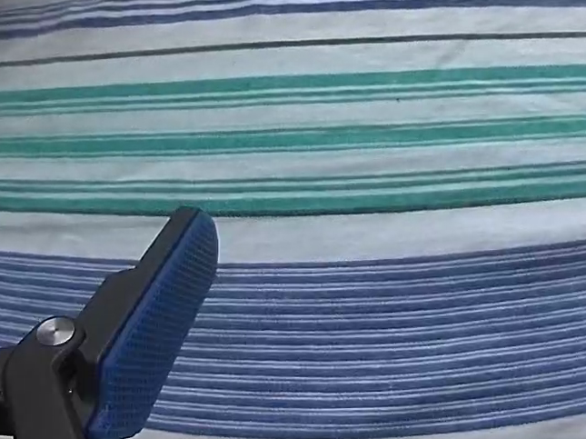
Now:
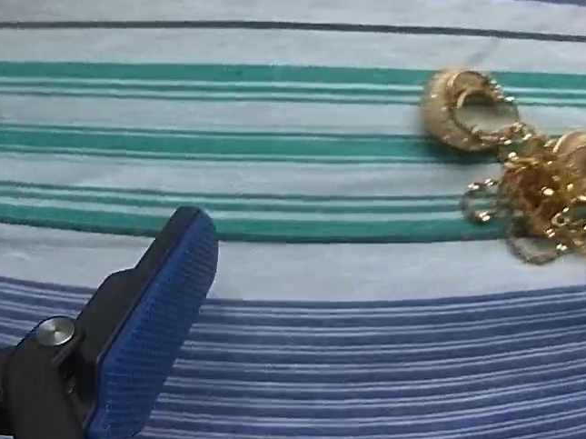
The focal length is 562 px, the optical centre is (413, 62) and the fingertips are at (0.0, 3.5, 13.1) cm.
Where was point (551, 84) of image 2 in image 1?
[513, 75]
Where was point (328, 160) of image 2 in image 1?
[319, 148]
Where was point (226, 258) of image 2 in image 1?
[234, 235]
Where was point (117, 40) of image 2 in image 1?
[148, 65]
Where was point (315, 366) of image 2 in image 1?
[306, 317]
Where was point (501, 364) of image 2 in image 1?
[467, 315]
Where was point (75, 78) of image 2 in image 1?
[115, 97]
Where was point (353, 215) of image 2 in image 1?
[339, 192]
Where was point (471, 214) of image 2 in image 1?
[438, 187]
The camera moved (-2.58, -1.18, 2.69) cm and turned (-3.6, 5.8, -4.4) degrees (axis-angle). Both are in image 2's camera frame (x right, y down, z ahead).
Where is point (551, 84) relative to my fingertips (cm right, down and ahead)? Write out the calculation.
In image 1: (513, 75)
Lens distortion: small
Without the rotation = (513, 75) rotated by (3.6, -5.8, 4.4) degrees = (455, 45)
Parallax in x = 455 - 551 = -96 px
Pixels from centre = 455 - 413 = 42 px
Depth = (focal length · move right - pixels from centre · move ahead) / parallax = (562 · (-2.58) - 42 · 2.69) / (-96) = (-1449.96 - 112.98) / (-96) = -1562.94 / (-96) = 16.3 cm
Right of the camera = (x - centre x) · depth / focal length = (551 - 413) · 16.3 / 562 = 4.0 cm
Down from the camera = (y - centre y) · depth / focal length = (84 - 62) · 16.3 / 562 = 0.6 cm
Offset = (right, down, depth) - fingertips = (4.0, 0.6, 16.3) - (0.0, 3.5, 13.1) = (4.0, -2.9, 3.2) cm
Between the fingers? no
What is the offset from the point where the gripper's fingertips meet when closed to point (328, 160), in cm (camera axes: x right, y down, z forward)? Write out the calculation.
In image 1: (319, 148)
Lens distortion: small
Without the rotation = (319, 148) rotated by (3.6, -5.8, 4.4) degrees = (255, 104)
Parallax in x = 255 - 328 = -73 px
Pixels from centre = 255 - 413 = -158 px
Depth = (focal length · move right - pixels from centre · move ahead) / parallax = (562 · (-2.58) - (-158) · 2.69) / (-73) = (-1449.96 - (-425.02)) / (-73) = -1024.94 / (-73) = 14.0 cm
Right of the camera = (x - centre x) · depth / focal length = (328 - 413) · 14.0 / 562 = -2.1 cm
Down from the camera = (y - centre y) · depth / focal length = (160 - 62) · 14.0 / 562 = 2.4 cm
Offset = (right, down, depth) - fingertips = (-2.1, 2.4, 14.0) - (0.0, 3.5, 13.1) = (-2.1, -1.1, 0.9) cm
Between the fingers? maybe
